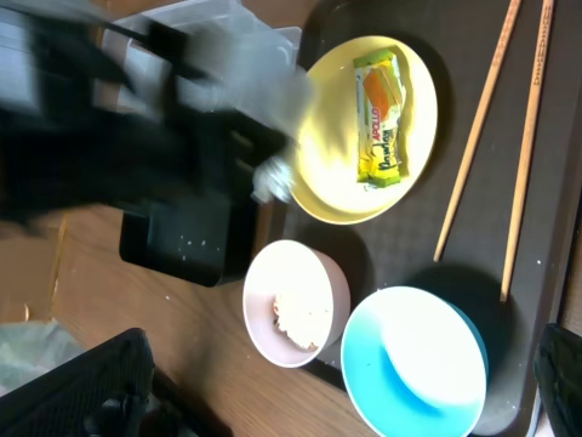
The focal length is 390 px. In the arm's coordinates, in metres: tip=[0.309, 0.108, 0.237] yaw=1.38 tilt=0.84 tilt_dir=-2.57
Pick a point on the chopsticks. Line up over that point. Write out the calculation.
Chopsticks: pixel (474, 134)
Spot straight below the gripper: (538, 303)
Offset right in the image ≈ -0.039 m
Offset up in the image ≈ 0.134 m
Image right, in the arm's axes = (cos(yaw), sin(yaw)) = (cos(1.38), sin(1.38)) = (0.190, 0.982)
Image up, in the arm's axes = (-sin(yaw), cos(yaw)) = (-0.982, 0.190)
Move = offset right × image right + offset up × image up = -0.039 × (0.190, 0.982) + 0.134 × (-0.982, 0.190) = (-0.139, -0.013) m
Target = tip + move = (0.309, 0.108) + (-0.139, -0.013) = (0.170, 0.095) m
Length of the move = √((-0.139)² + (-0.013)²) = 0.140 m
Lined up to begin with (within 0.02 m)? 0.140 ≥ 0.02, so no
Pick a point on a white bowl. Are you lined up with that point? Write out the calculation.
White bowl: pixel (269, 285)
Spot straight below the gripper: (538, 303)
Offset right in the image ≈ -0.261 m
Offset up in the image ≈ 0.006 m
Image right, in the arm's axes = (cos(yaw), sin(yaw)) = (cos(1.38), sin(1.38)) = (0.190, 0.982)
Image up, in the arm's axes = (-sin(yaw), cos(yaw)) = (-0.982, 0.190)
Move = offset right × image right + offset up × image up = -0.261 × (0.190, 0.982) + 0.006 × (-0.982, 0.190) = (-0.055, -0.255) m
Target = tip + move = (0.309, 0.108) + (-0.055, -0.255) = (0.254, -0.147) m
Length of the move = √((-0.055)² + (-0.255)²) = 0.261 m
Lined up (within 0.02 m)? 0.261 ≥ 0.02, so no
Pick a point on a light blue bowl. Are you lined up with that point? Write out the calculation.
Light blue bowl: pixel (414, 363)
Spot straight below the gripper: (538, 303)
Offset right in the image ≈ -0.101 m
Offset up in the image ≈ -0.056 m
Image right, in the arm's axes = (cos(yaw), sin(yaw)) = (cos(1.38), sin(1.38)) = (0.190, 0.982)
Image up, in the arm's axes = (-sin(yaw), cos(yaw)) = (-0.982, 0.190)
Move = offset right × image right + offset up × image up = -0.101 × (0.190, 0.982) + (-0.056) × (-0.982, 0.190) = (0.036, -0.110) m
Target = tip + move = (0.309, 0.108) + (0.036, -0.110) = (0.345, -0.002) m
Length of the move = √(0.036² + (-0.110)²) = 0.116 m
Lined up (within 0.02 m)? 0.116 ≥ 0.02, so no
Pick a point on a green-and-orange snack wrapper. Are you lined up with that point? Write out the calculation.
Green-and-orange snack wrapper: pixel (381, 121)
Spot straight below the gripper: (538, 303)
Offset right in the image ≈ -0.124 m
Offset up in the image ≈ 0.162 m
Image right, in the arm's axes = (cos(yaw), sin(yaw)) = (cos(1.38), sin(1.38)) = (0.190, 0.982)
Image up, in the arm's axes = (-sin(yaw), cos(yaw)) = (-0.982, 0.190)
Move = offset right × image right + offset up × image up = -0.124 × (0.190, 0.982) + 0.162 × (-0.982, 0.190) = (-0.183, -0.091) m
Target = tip + move = (0.309, 0.108) + (-0.183, -0.091) = (0.126, 0.017) m
Length of the move = √((-0.183)² + (-0.091)²) = 0.204 m
Lined up (within 0.02 m)? 0.204 ≥ 0.02, so no
